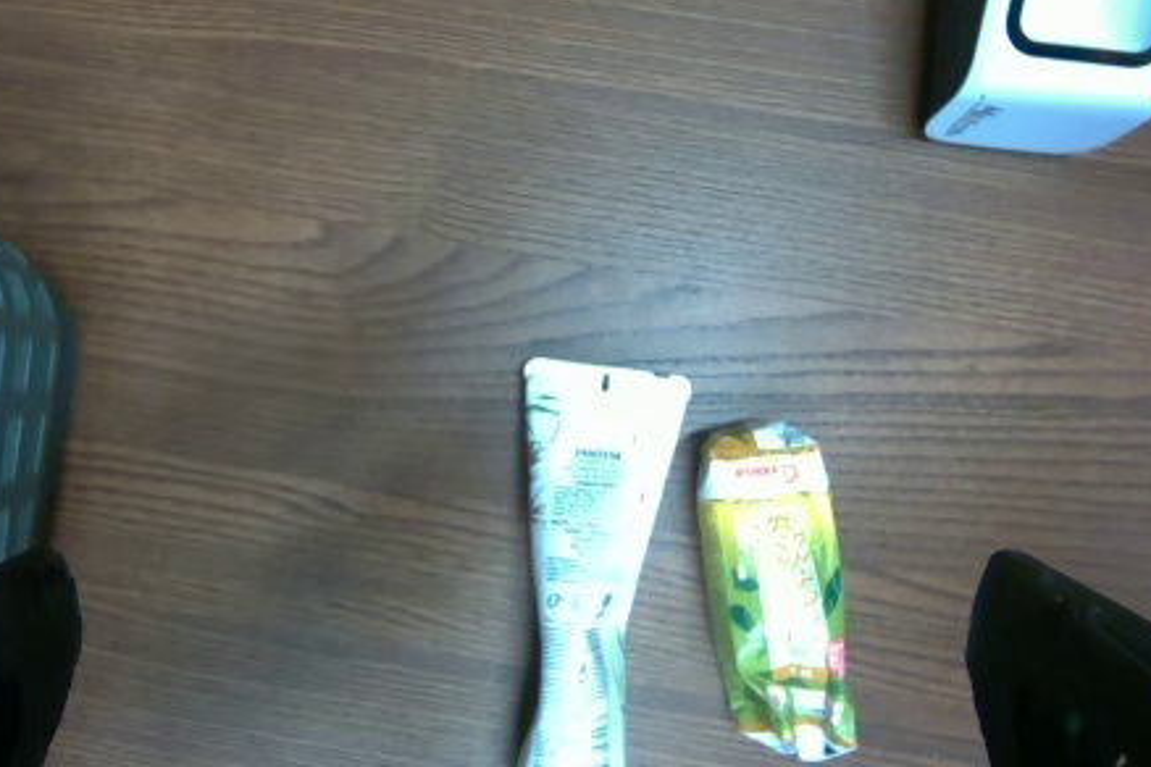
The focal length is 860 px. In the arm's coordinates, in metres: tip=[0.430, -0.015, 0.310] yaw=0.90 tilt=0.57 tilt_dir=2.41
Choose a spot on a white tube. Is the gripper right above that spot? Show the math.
White tube: at (603, 411)
Spot straight below the gripper: (484, 441)
Error right in the picture ~ 0.054 m
Error up in the picture ~ 0.015 m
Picture right, in the arm's axes = (cos(yaw), sin(yaw)) = (cos(0.90), sin(0.90)) = (0.622, 0.783)
Picture up, in the arm's axes = (-sin(yaw), cos(yaw)) = (-0.783, 0.622)
Move = error right * picture right + error up * picture up = 0.054 * (0.622, 0.783) + 0.015 * (-0.783, 0.622) = (0.022, 0.052) m
New position = tip + move = (0.430, -0.015) + (0.022, 0.052) = (0.452, 0.037) m
Distance to move = sqrt(0.022**2 + 0.052**2) = 0.056 m
Lined up (within 0.02 m)? 0.056 >= 0.02, so no
